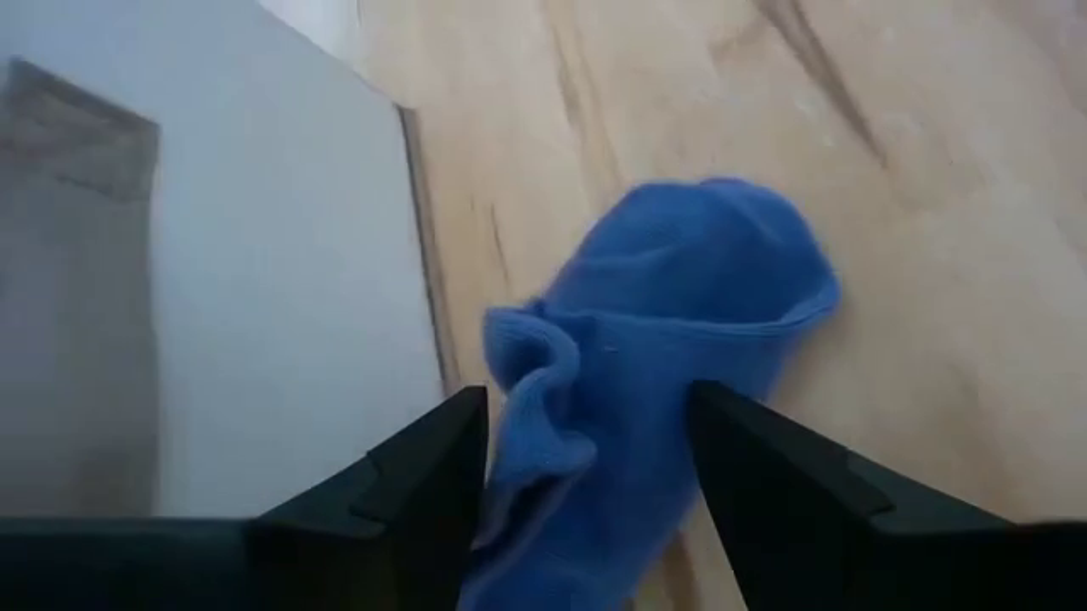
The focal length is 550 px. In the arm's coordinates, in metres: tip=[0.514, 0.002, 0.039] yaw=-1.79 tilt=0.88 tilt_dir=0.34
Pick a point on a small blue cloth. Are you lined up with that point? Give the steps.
Small blue cloth: at (681, 340)
Spot straight below the gripper: (598, 408)
Error right in the image ~ 0.018 m
Error up in the image ~ 0.011 m
Image right, in the arm's axes = (cos(yaw), sin(yaw)) = (cos(-1.79), sin(-1.79)) = (-0.217, -0.976)
Image up, in the arm's axes = (-sin(yaw), cos(yaw)) = (0.976, -0.217)
Move = error right * image right + error up * image up = 0.018 * (-0.217, -0.976) + 0.011 * (0.976, -0.217) = (0.007, -0.020) m
Goal = tip + move = (0.514, 0.002) + (0.007, -0.020) = (0.521, -0.018) m
Distance to move = sqrt(0.007**2 + (-0.020)**2) = 0.021 m
Lined up (within 0.02 m)? 0.021 >= 0.02, so no
